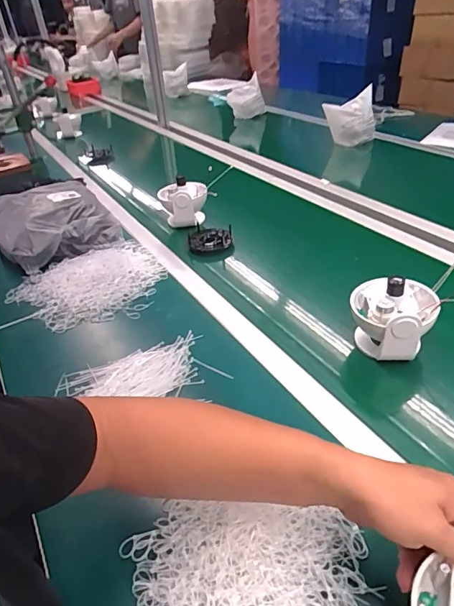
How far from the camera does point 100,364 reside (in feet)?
2.23

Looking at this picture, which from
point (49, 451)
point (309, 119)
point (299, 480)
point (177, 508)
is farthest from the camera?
point (309, 119)

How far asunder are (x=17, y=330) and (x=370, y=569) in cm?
66.6

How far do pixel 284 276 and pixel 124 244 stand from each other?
0.41 metres

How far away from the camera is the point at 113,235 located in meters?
1.01

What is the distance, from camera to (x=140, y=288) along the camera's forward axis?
84.6cm

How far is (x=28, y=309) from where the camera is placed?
821mm

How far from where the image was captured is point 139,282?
2.824 ft

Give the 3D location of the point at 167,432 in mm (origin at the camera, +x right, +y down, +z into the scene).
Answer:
(-53, 114, 380)

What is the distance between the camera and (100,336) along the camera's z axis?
2.445 ft

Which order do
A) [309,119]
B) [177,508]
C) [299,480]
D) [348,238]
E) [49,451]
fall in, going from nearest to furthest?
[49,451], [299,480], [177,508], [348,238], [309,119]

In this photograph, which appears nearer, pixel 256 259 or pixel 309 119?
pixel 256 259

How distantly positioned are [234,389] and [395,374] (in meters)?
0.24

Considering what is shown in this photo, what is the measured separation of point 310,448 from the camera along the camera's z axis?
36.6cm

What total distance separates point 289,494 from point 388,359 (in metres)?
0.33

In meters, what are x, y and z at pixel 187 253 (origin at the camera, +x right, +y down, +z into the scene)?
(-0.092, -0.116, 1.009)

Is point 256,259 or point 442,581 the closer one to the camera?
point 442,581

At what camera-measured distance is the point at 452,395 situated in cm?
60.9

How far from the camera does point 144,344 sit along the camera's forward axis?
2.304 feet

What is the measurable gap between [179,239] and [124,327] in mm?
369

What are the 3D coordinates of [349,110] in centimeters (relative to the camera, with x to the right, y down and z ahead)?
(40.0, -63.0, 143.2)

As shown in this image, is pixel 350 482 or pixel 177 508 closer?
pixel 350 482

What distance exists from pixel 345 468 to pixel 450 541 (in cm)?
9.0
